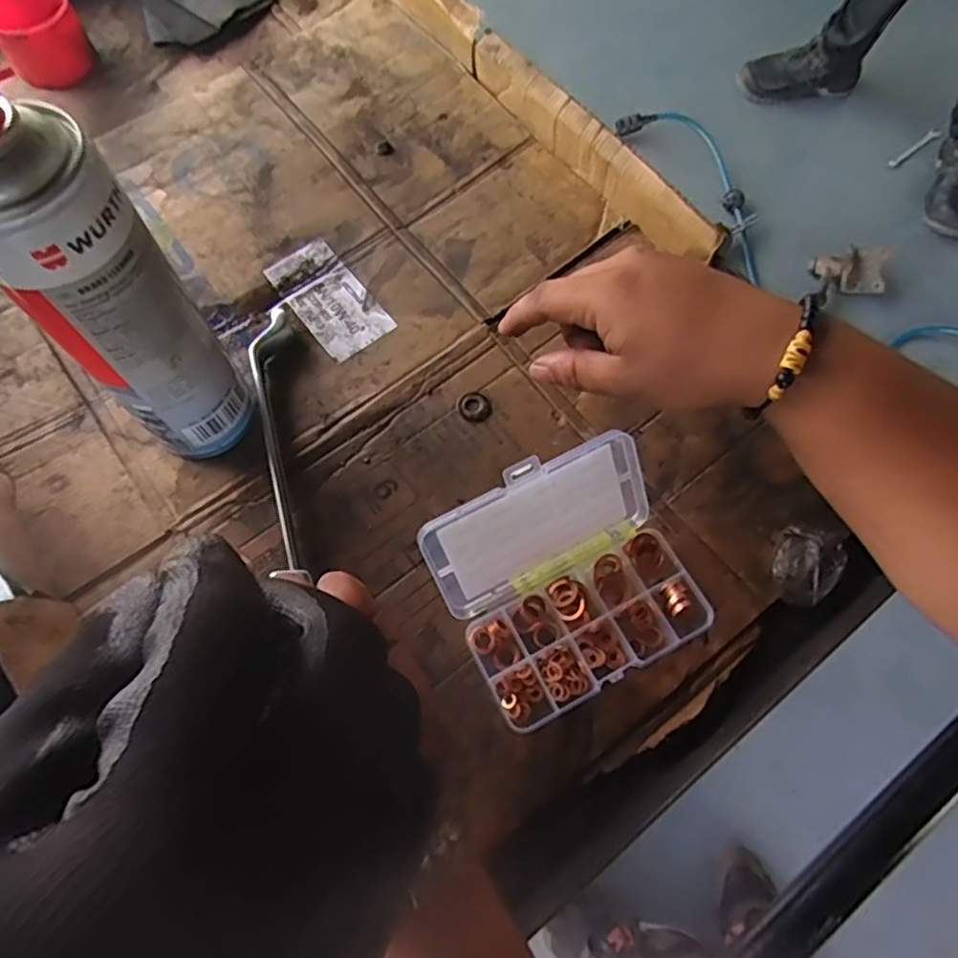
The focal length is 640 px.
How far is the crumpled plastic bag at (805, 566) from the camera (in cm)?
36.7
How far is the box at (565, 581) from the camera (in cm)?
34.6
